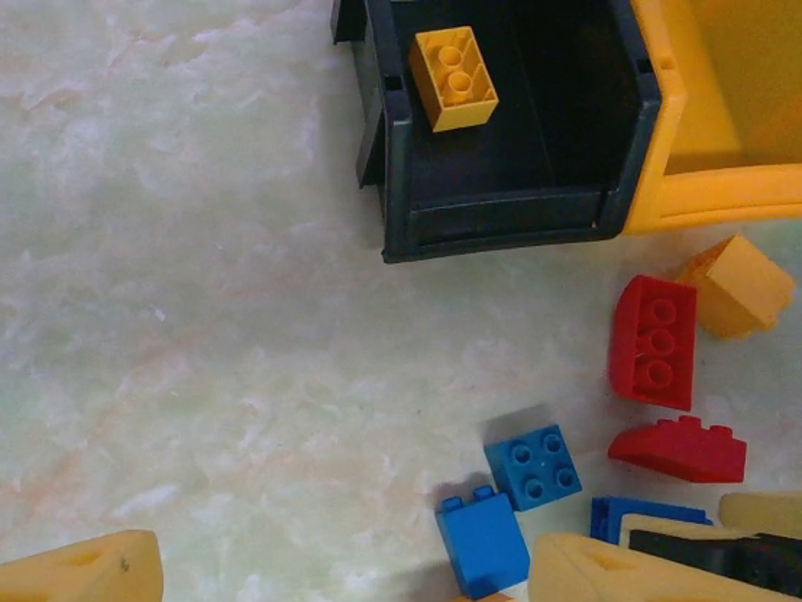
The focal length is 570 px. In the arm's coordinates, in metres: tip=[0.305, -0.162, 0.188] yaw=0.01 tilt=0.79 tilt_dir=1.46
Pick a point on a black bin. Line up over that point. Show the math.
Black bin: at (513, 223)
Going straight down, the gripper lands at: (298, 513)
Offset right in the picture: about 0.094 m
Offset up in the picture: about 0.133 m
Picture right, in the arm's axes = (cos(yaw), sin(yaw)) = (cos(0.01), sin(0.01)) = (1.000, 0.010)
Picture up, in the arm's axes = (-sin(yaw), cos(yaw)) = (-0.010, 1.000)
Move = offset right * picture right + offset up * picture up = 0.094 * (1.000, 0.010) + 0.133 * (-0.010, 1.000) = (0.093, 0.134) m
New position = tip + move = (0.305, -0.162) + (0.093, 0.134) = (0.398, -0.028) m
Length of the move = sqrt(0.093^2 + 0.134^2) = 0.163 m
Lined up before moving (within 0.02 m)? 0.163 >= 0.02, so no
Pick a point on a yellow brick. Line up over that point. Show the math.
Yellow brick: at (453, 77)
Going straight down, the gripper lands at: (298, 513)
Offset right in the picture: about 0.072 m
Offset up in the picture: about 0.222 m
Picture right, in the arm's axes = (cos(yaw), sin(yaw)) = (cos(0.01), sin(0.01)) = (1.000, 0.010)
Picture up, in the arm's axes = (-sin(yaw), cos(yaw)) = (-0.010, 1.000)
Move = offset right * picture right + offset up * picture up = 0.072 * (1.000, 0.010) + 0.222 * (-0.010, 1.000) = (0.070, 0.223) m
New position = tip + move = (0.305, -0.162) + (0.070, 0.223) = (0.375, 0.061) m
Length of the move = sqrt(0.070^2 + 0.223^2) = 0.234 m
Lined up before moving (within 0.02 m)? 0.234 >= 0.02, so no
